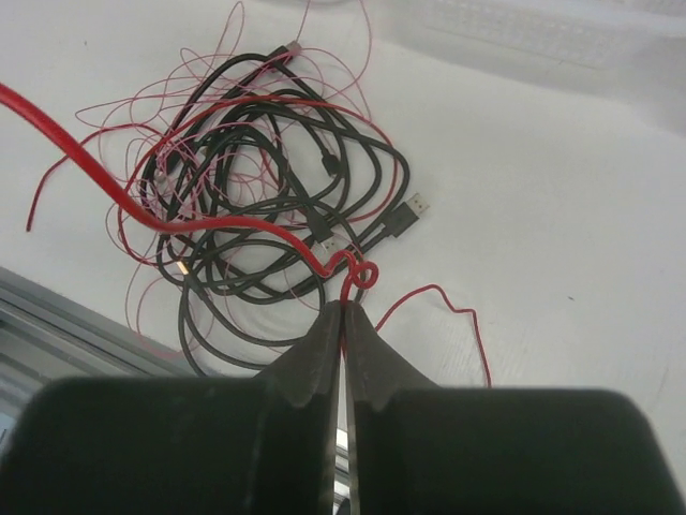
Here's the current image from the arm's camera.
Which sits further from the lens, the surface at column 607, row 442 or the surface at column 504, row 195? surface at column 504, row 195
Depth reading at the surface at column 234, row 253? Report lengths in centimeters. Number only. 41.1
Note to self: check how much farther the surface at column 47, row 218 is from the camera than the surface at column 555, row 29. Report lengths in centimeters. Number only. 14.0
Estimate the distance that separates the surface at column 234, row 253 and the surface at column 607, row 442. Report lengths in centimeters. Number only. 40.1
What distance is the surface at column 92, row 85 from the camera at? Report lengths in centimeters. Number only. 47.1
